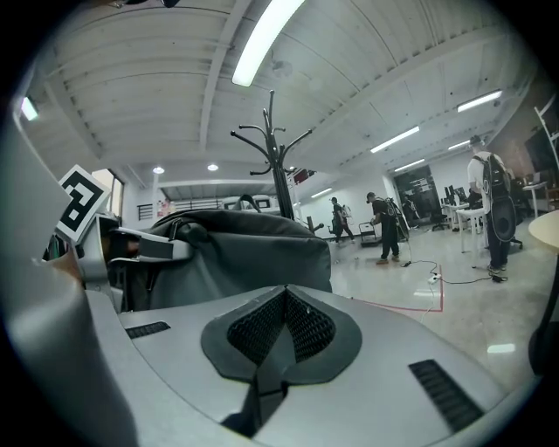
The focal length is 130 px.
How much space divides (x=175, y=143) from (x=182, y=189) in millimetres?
1076

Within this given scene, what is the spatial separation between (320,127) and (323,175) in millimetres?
2403

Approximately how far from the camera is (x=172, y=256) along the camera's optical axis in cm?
13.0

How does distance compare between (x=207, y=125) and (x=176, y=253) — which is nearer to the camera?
(x=176, y=253)

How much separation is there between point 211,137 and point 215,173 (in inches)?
29.87

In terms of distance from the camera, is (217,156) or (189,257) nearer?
(189,257)

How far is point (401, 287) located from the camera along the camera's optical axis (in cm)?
132.7

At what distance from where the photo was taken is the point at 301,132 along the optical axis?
223.7 centimetres

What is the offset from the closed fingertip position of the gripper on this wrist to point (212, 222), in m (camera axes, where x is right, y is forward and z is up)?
(-0.100, 0.072, 0.055)

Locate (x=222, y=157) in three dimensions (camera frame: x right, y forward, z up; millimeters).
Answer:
(-1180, 2167, 1238)

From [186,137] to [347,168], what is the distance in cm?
423.6

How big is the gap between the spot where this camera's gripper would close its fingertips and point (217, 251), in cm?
11.2

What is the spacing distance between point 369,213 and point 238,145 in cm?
418.8

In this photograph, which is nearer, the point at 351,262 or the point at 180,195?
the point at 180,195

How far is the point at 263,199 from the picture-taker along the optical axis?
1911 millimetres

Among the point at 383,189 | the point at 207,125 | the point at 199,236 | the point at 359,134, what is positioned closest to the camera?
the point at 199,236

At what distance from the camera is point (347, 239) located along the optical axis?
436.4cm

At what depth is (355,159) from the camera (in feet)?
11.308

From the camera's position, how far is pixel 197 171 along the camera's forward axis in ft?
7.384

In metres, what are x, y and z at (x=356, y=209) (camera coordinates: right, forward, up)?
(2.435, 4.163, 0.502)

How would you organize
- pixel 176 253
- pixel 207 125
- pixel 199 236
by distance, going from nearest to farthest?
1. pixel 176 253
2. pixel 199 236
3. pixel 207 125

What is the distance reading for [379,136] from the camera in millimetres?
2438

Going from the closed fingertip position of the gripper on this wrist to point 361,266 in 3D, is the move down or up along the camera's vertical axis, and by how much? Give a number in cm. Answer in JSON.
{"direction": "down", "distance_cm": 85.3}

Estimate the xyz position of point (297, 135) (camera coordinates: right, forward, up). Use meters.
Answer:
(0.236, 2.322, 1.750)

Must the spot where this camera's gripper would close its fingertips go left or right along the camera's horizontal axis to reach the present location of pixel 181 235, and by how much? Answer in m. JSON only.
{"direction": "left", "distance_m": 0.132}

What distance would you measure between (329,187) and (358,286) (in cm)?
383.5

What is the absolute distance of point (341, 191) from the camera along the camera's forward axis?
174.14 inches
